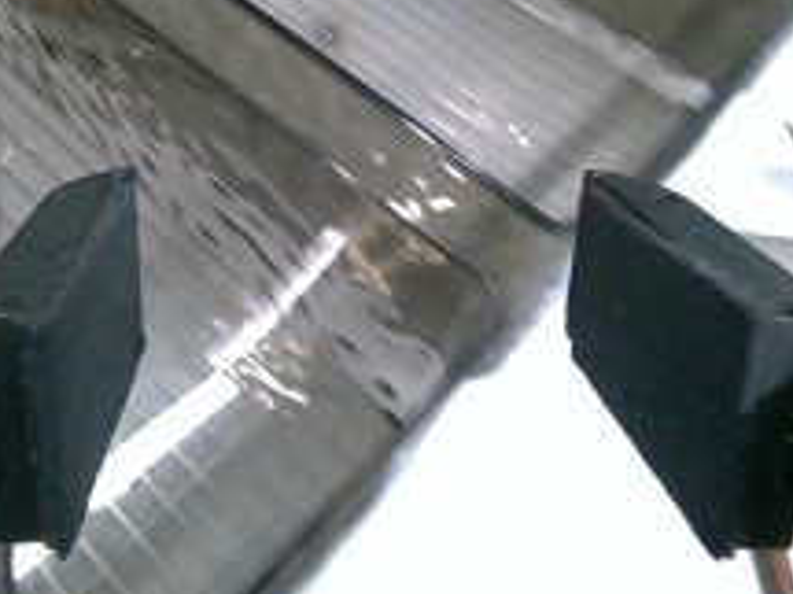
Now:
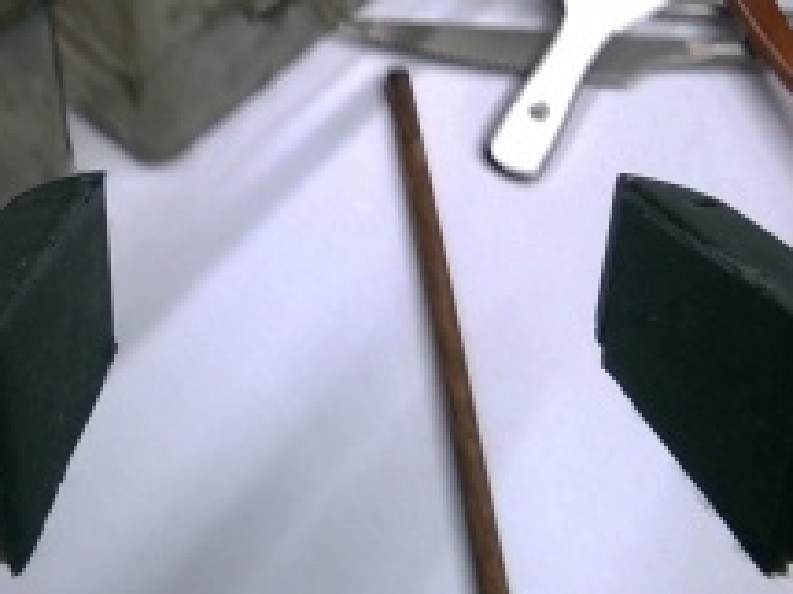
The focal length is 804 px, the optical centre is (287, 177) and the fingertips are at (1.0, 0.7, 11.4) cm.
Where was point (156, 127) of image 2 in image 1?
[489, 326]
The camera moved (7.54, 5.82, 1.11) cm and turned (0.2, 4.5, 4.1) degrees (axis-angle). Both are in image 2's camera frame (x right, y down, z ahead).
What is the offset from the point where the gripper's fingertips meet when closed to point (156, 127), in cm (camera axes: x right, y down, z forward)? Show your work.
Match in image 1: (489, 326)
Lens distortion: small
Without the rotation = (489, 326) rotated by (-0.2, -4.5, -4.1) degrees = (433, 314)
Disparity in x = 433 - 156 = 277 px
Pixels from centre = 433 - 287 = 146 px
Depth = (focal length * move right - pixels from centre * move ahead) / disparity = (804 * 7.54 - 146 * 1.11) / 277 = (6062.16 - 162.06) / 277 = 5900.1 / 277 = 21.3 cm
Right of the camera = (x - centre x) * depth / focal length = (156 - 287) * 21.3 / 804 = -3.5 cm
Down from the camera = (y - centre y) * depth / focal length = (127 - 177) * 21.3 / 804 = -1.3 cm
Offset = (right, down, depth) - fingertips = (-3.5, -1.3, 21.3) - (1.0, 0.7, 11.4) = (-4.5, -2.0, 9.9) cm
Is that point where the fingertips would close? no
